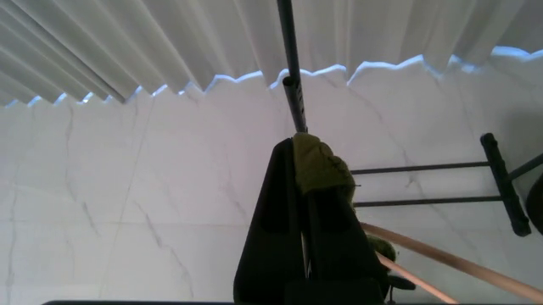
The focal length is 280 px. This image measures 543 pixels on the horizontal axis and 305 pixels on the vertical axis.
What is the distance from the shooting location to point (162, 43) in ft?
4.24

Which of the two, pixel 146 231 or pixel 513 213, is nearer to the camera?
pixel 513 213

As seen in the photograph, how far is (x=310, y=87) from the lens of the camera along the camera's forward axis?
4.695 feet

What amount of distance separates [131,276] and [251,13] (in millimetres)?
1237

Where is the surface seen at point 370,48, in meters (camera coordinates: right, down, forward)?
(0.475, -0.505, 1.304)

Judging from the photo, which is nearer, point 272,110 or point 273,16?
point 273,16

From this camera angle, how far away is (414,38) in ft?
4.05

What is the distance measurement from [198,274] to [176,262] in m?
0.11

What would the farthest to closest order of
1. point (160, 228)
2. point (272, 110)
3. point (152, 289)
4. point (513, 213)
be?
point (272, 110) > point (160, 228) > point (152, 289) > point (513, 213)

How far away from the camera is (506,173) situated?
1.04 meters

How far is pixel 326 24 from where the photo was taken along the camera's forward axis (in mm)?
1197

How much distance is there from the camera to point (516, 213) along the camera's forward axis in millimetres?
991

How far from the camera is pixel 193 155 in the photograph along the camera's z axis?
4.589 feet

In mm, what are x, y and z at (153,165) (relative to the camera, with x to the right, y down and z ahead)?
(-605, 59, 1419)

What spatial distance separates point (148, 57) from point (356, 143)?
108.5cm

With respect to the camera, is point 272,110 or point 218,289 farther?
point 272,110

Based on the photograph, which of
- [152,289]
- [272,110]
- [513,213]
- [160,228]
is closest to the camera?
[513,213]

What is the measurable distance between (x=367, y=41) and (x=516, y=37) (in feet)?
2.05

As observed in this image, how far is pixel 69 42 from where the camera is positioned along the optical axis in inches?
50.15

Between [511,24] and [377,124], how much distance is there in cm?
67.2

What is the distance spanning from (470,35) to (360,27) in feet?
1.53

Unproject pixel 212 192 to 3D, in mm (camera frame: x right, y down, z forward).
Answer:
(-273, 182, 1294)

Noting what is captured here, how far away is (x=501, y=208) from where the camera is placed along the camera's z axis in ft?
3.38
